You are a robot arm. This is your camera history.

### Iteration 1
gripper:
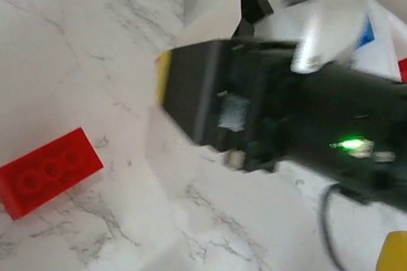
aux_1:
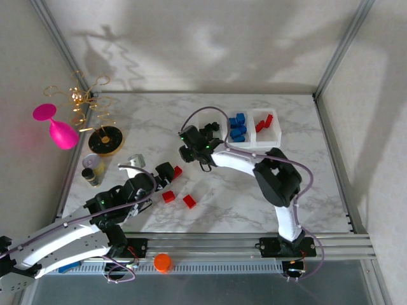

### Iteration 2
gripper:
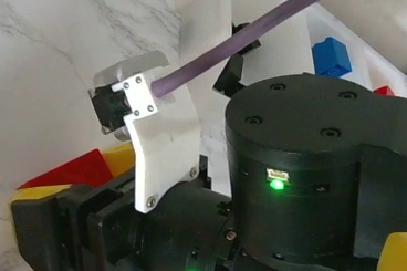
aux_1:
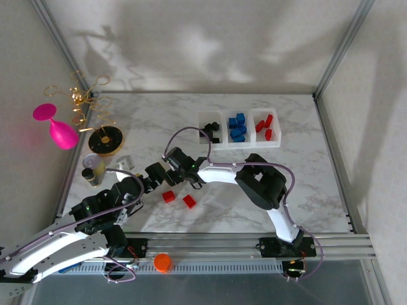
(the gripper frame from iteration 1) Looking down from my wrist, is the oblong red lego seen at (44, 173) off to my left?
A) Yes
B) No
A)

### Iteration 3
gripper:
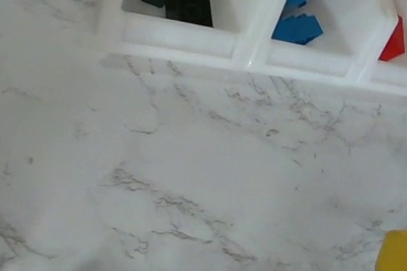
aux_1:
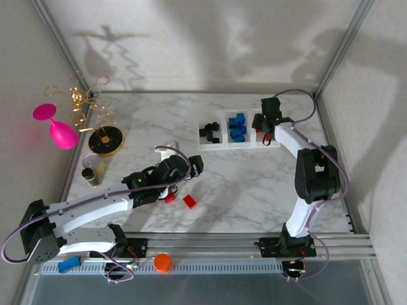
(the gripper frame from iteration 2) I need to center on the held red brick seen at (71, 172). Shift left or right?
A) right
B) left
B)
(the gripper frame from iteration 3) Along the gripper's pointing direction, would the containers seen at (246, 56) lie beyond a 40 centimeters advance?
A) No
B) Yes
A)
